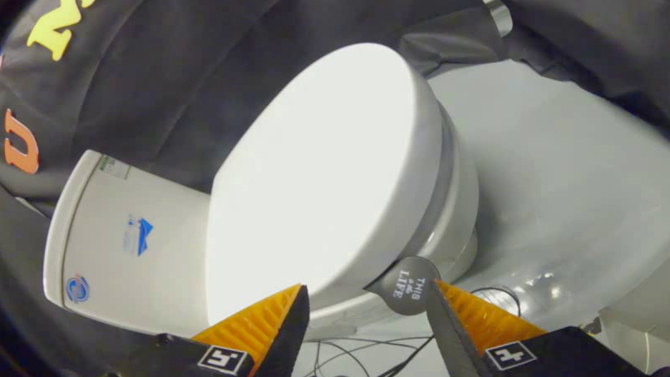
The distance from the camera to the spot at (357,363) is fifty-five centimetres.
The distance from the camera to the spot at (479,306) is eleven centimetres.
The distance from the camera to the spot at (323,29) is eighty-one centimetres.
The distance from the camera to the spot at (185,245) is forty-three centimetres.
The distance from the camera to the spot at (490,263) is forty-seven centimetres.
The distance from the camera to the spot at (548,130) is forty-eight centimetres.
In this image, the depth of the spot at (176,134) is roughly ninety centimetres.
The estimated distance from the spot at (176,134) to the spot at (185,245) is sixty-eight centimetres.
